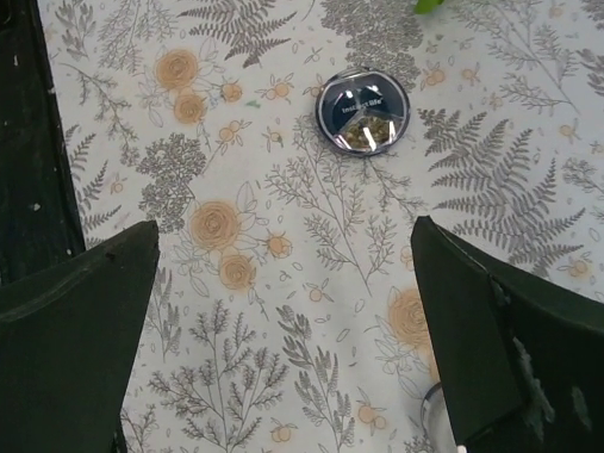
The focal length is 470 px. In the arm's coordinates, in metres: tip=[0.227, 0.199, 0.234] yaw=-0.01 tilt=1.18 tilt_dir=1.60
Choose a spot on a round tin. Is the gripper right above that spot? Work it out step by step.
Round tin: at (362, 104)
Where the gripper would land: (316, 283)
Error right in the image ≈ 0.040 m
Error up in the image ≈ 0.135 m
Image right, in the arm's axes = (cos(yaw), sin(yaw)) = (cos(-0.01), sin(-0.01)) = (1.000, -0.010)
Image up, in the arm's axes = (-sin(yaw), cos(yaw)) = (0.010, 1.000)
Move = error right × image right + error up × image up = 0.040 × (1.000, -0.010) + 0.135 × (0.010, 1.000) = (0.041, 0.135) m
New position = tip + move = (0.227, 0.199) + (0.041, 0.135) = (0.268, 0.334) m
Length of the move = √(0.041² + 0.135²) = 0.141 m
Lined up (within 0.02 m)? 0.141 ≥ 0.02, so no
